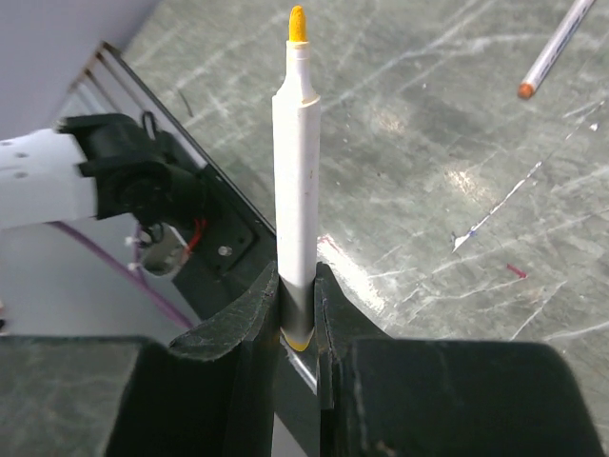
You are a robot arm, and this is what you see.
How far is the spot at (233, 223) to the spot at (382, 271)?
[1] 11.5cm
[2] 7.9cm
[3] 16.7cm
[4] 24.4cm

3

the spot at (382, 271) further from lens than the spot at (78, 293)
[1] Yes
[2] No

2

Tell me how far it is between the spot at (388, 343) and the spot at (188, 312).
[1] 42.4cm
[2] 29.0cm

1

Depth estimate for the spot at (233, 223), please.
[1] 40.7cm
[2] 25.7cm
[3] 16.2cm

1

From where the camera stands, is the spot at (388, 343) or the spot at (21, 218) closer?
[1] the spot at (388, 343)
[2] the spot at (21, 218)

1

Please determine how far apart the spot at (233, 246) and the spot at (78, 293) are.
[1] 25.6cm
[2] 38.2cm

1

